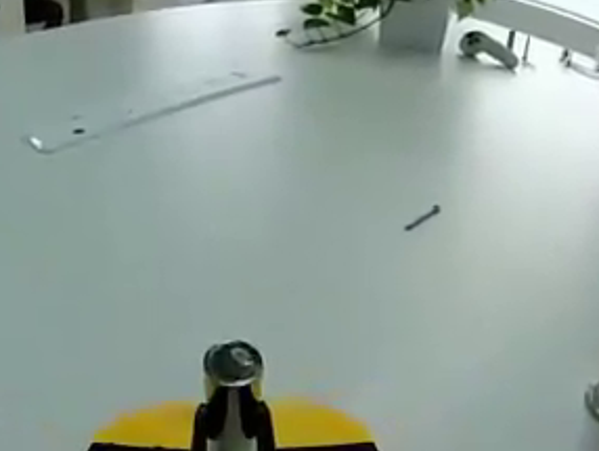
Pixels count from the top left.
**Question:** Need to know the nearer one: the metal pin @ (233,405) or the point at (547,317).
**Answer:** the metal pin @ (233,405)

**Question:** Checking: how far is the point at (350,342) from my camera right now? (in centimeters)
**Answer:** 18.7 cm

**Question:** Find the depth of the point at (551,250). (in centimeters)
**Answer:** 26.4 cm

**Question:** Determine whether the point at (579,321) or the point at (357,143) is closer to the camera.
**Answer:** the point at (579,321)

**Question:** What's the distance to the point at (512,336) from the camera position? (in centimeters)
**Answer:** 19.8 cm

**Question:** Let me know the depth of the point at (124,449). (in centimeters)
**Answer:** 7.7 cm

